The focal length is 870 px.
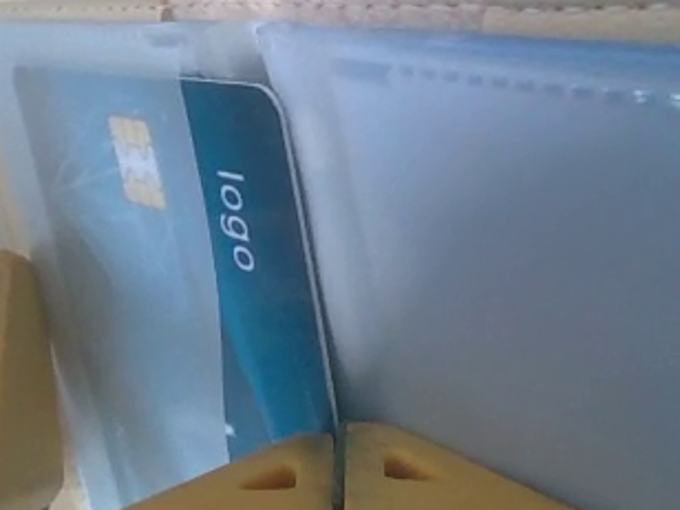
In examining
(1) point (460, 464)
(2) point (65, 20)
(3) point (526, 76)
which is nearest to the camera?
(3) point (526, 76)

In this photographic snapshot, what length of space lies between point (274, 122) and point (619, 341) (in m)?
0.038

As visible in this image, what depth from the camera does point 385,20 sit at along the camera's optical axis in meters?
0.073

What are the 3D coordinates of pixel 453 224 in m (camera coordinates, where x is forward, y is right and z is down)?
(0.074, 0.010, -0.003)

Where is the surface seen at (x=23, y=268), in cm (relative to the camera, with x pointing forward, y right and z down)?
(13.3, -4.8, 0.2)

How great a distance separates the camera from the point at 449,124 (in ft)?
0.230

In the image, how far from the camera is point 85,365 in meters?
0.140

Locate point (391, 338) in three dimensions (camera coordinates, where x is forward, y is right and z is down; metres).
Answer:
(0.087, 0.005, 0.008)

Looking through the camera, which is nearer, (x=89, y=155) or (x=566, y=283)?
(x=566, y=283)

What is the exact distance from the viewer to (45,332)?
0.138 metres

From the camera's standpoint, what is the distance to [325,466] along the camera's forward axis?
0.084m

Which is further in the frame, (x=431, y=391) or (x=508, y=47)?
(x=431, y=391)

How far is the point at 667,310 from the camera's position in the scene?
0.063 meters

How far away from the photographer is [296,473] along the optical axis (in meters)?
0.084

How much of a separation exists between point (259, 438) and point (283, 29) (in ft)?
0.168

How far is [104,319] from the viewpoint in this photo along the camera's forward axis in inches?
5.02

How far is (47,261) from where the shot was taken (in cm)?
13.6

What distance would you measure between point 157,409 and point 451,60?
77 millimetres

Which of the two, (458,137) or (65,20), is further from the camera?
(65,20)

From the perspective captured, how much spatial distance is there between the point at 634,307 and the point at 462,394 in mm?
22

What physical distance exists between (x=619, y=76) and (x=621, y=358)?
0.88 inches

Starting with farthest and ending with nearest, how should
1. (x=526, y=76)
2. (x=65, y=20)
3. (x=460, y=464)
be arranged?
(x=65, y=20)
(x=460, y=464)
(x=526, y=76)
